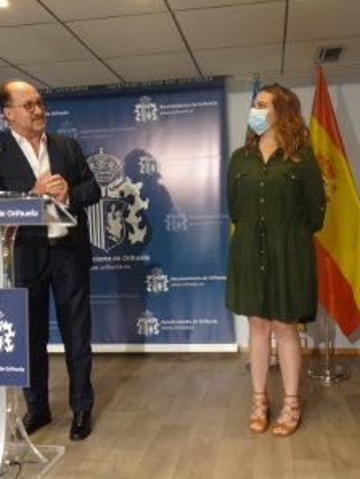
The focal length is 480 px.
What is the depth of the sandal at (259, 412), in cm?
243.2
